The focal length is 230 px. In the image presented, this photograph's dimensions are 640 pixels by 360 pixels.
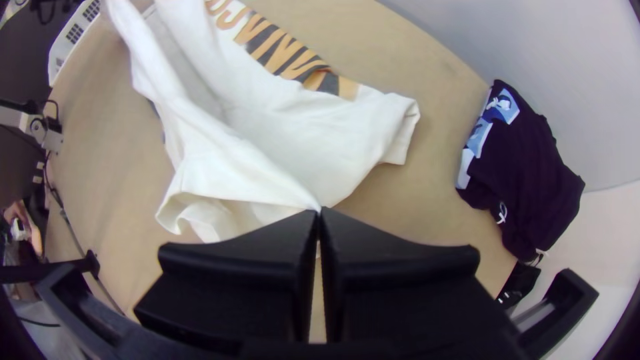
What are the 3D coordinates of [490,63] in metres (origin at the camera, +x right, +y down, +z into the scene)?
(0.383, -0.203, 0.382)

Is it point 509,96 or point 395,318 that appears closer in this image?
point 395,318

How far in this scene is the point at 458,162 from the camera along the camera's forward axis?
0.29 m

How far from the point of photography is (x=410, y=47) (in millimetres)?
325

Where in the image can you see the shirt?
[267,127]

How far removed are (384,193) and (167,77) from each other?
0.946 ft

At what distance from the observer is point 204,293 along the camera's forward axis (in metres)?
0.04

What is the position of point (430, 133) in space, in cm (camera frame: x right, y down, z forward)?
(15.5, -2.7, 29.7)

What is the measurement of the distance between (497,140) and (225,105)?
0.35 meters

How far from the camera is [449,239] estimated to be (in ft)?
0.88

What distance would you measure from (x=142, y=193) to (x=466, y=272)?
38.5cm

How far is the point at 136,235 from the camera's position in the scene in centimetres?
25.6

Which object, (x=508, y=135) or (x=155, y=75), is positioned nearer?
(x=155, y=75)

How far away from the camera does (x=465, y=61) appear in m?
0.43

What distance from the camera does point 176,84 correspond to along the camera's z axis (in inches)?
7.55

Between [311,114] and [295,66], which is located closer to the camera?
[311,114]

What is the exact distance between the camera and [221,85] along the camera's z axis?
10.77 inches

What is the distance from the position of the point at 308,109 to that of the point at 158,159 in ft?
0.78
